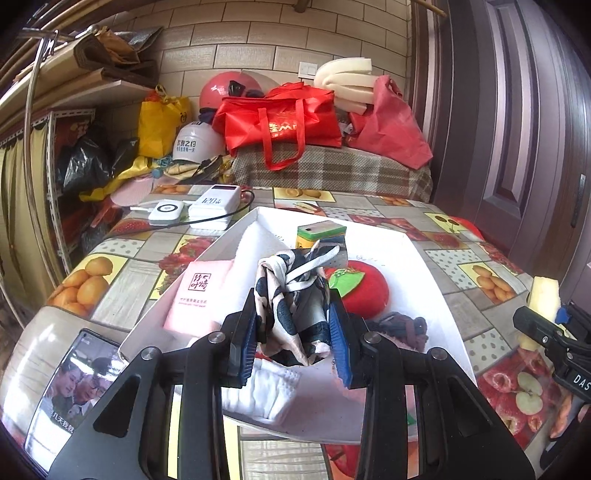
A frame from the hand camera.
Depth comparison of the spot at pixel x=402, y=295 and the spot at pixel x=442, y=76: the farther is the spot at pixel x=442, y=76.
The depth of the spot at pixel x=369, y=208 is 56 cm.
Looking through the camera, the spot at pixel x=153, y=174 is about 66 cm away.
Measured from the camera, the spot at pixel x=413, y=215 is 55 cm away.
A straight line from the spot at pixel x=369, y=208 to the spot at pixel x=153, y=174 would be 70 cm long.
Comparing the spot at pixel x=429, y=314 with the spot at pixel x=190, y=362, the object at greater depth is the spot at pixel x=429, y=314.
